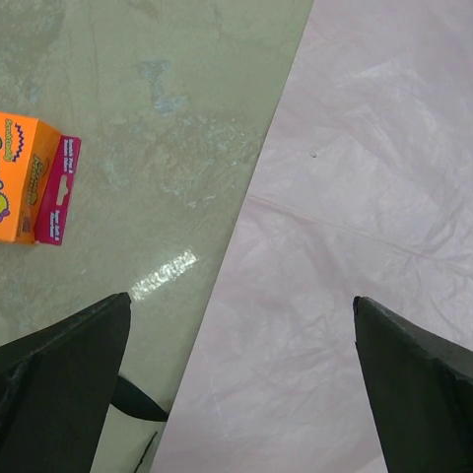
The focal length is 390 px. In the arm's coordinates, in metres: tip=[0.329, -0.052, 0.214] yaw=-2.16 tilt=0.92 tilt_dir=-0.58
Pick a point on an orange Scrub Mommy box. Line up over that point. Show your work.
Orange Scrub Mommy box: at (6, 163)
Going straight down, the gripper lands at: (252, 284)
Error right in the image ≈ -0.198 m
Error up in the image ≈ 0.098 m
Image right, in the arm's axes = (cos(yaw), sin(yaw)) = (cos(-2.16), sin(-2.16)) = (-0.556, -0.831)
Image up, in the arm's axes = (-sin(yaw), cos(yaw)) = (0.831, -0.556)
Move = error right × image right + error up × image up = -0.198 × (-0.556, -0.831) + 0.098 × (0.831, -0.556) = (0.192, 0.110) m
Target = tip + move = (0.329, -0.052) + (0.192, 0.110) = (0.521, 0.058) m
Length of the move = √(0.192² + 0.110²) = 0.221 m
Lined up to begin with (within 0.02 m)? 0.221 ≥ 0.02, so no
